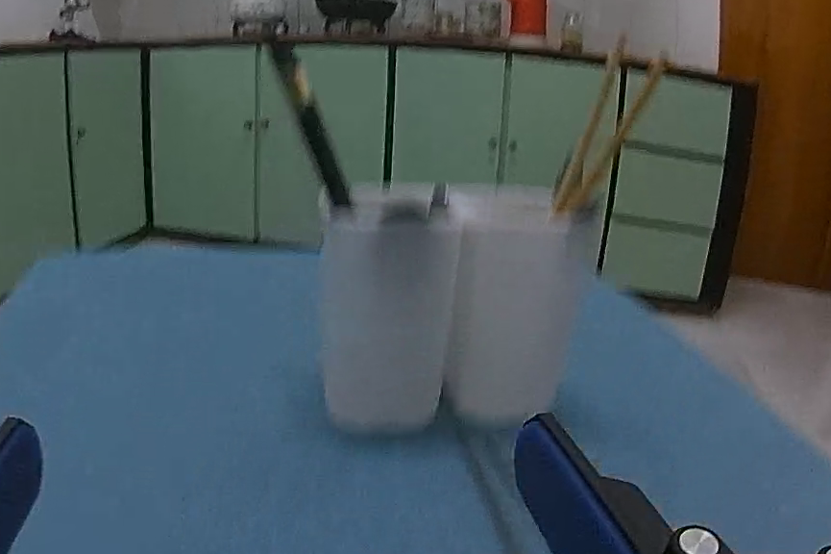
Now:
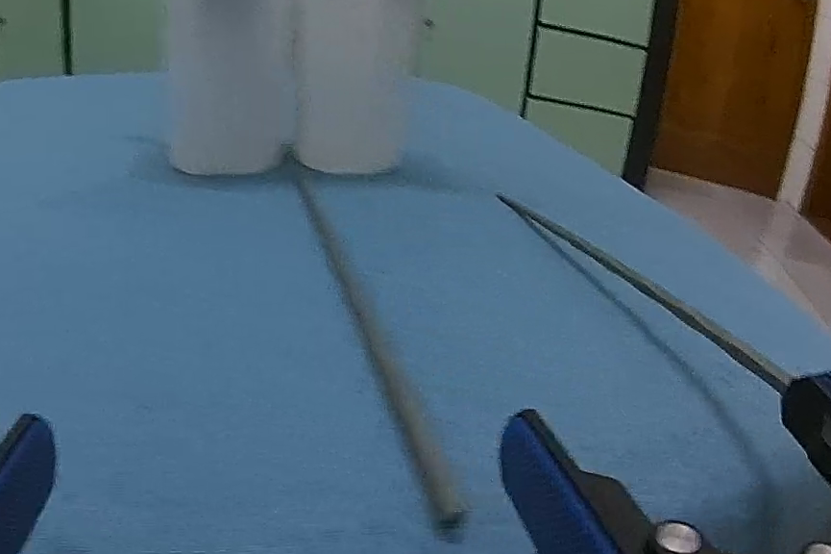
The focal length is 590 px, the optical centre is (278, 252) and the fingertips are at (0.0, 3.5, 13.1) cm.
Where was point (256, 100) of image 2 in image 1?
[422, 360]
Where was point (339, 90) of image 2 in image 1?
[505, 346]
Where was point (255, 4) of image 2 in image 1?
[428, 269]
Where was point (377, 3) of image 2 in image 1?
[546, 264]
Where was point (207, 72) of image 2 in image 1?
[376, 334]
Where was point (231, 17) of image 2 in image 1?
[403, 281]
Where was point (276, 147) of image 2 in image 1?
[437, 400]
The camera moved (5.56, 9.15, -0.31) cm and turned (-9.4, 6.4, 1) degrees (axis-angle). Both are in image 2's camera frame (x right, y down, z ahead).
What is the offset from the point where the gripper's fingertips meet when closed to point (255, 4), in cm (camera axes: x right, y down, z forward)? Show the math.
Same point in image 1: (428, 269)
Lens distortion: too large to triangulate
Depth by eye ≈ 29.6 cm
Right of the camera ≈ -1.2 cm
Down from the camera ≈ -13.3 cm
From the fingertips = (right, down, depth) - fingertips = (-1.2, -13.3, 29.6) - (0.0, 3.5, 13.1) = (-1.2, -16.8, 16.5) cm
Between the fingers? no
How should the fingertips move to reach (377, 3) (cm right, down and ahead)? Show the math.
Same point in image 1: (546, 264)
Lens distortion: too large to triangulate
Depth by eye ≈ 30.2 cm
Right of the camera ≈ 5.5 cm
Down from the camera ≈ -13.7 cm
From the fingertips = (right, down, depth) - fingertips = (5.5, -13.7, 30.2) - (0.0, 3.5, 13.1) = (5.5, -17.2, 17.1) cm
Between the fingers? no
